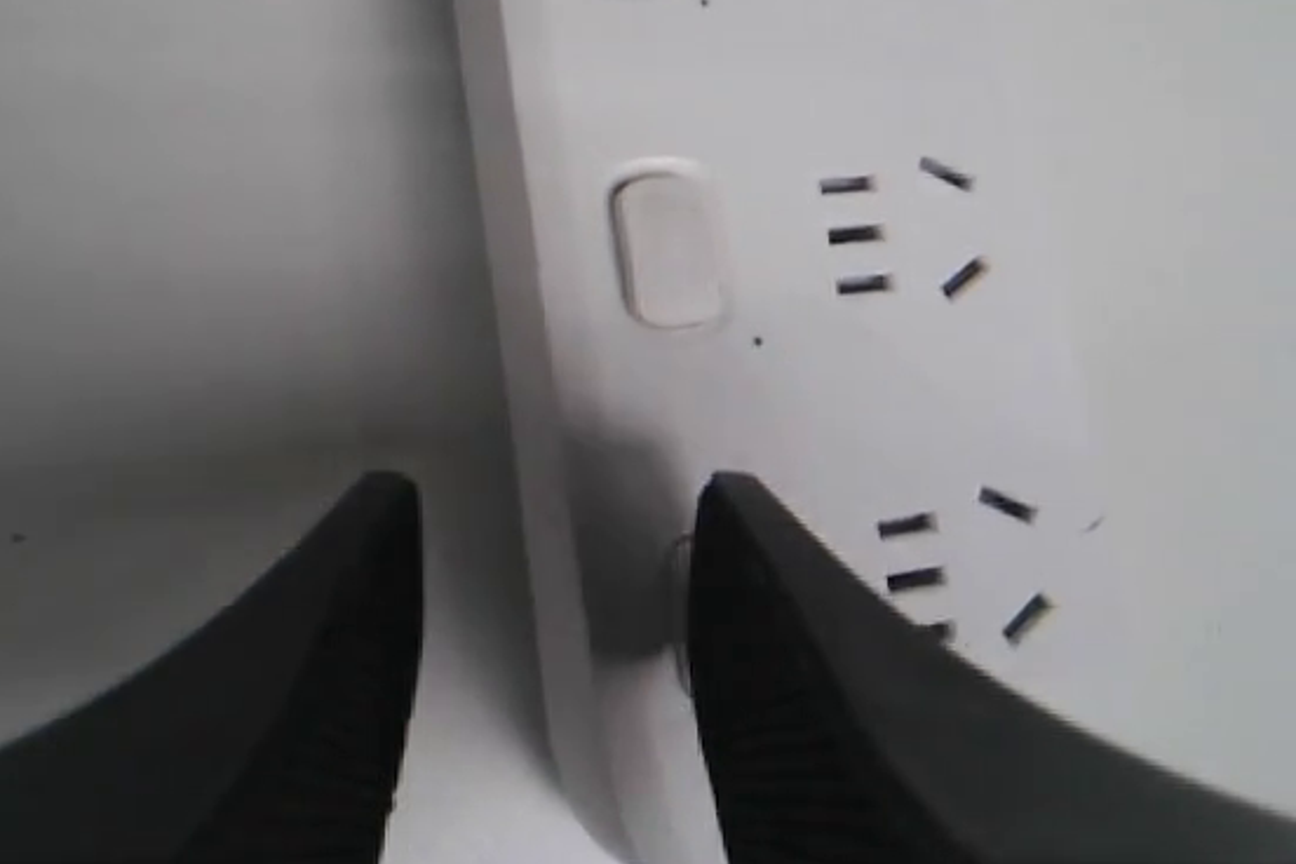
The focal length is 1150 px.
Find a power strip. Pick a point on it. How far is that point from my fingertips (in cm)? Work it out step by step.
Where the fingertips would meet: at (557, 620), depth ≈ 12.0 cm
Power strip: at (761, 200), depth ≈ 13.8 cm
Ahead = object depth - fingertip depth = 13.8 - 12.0 = 1.8 cm
Right of the fingertips ≈ 2.5 cm
Down from the fingertips ≈ -4.5 cm
Total distance = √(ahead² + right² + down²) = √(1.8² + 2.5² + (-4.5)²) = 5.5 cm
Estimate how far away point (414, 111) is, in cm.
16.2
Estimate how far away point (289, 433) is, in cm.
15.0
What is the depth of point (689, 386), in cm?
13.1
